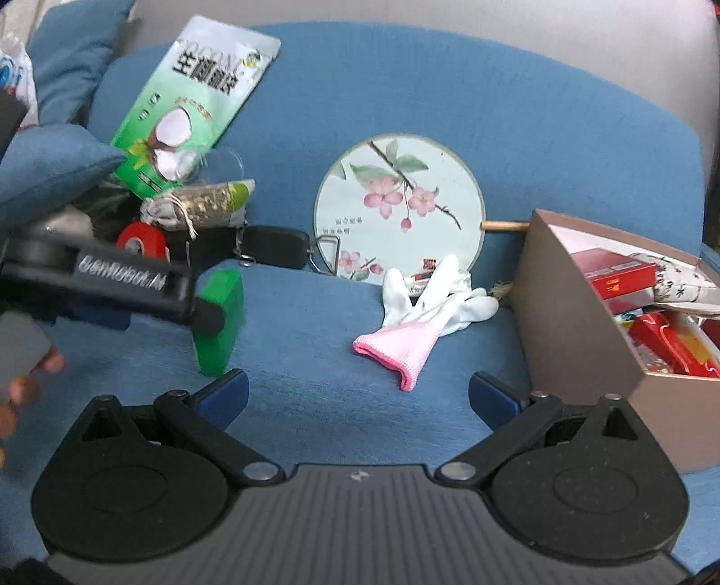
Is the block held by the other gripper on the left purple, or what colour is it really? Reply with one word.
Green
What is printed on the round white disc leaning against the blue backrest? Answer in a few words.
Pink blossoms on a branch
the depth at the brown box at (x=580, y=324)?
About 19.4 centimetres.
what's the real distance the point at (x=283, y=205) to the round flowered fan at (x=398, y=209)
About 14.1 centimetres.
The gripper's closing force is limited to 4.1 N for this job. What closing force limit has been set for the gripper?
The gripper's closing force is limited to 4.1 N.
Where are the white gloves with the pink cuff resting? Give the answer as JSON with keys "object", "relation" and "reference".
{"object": "white gloves", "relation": "on", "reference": "blue sofa seat"}
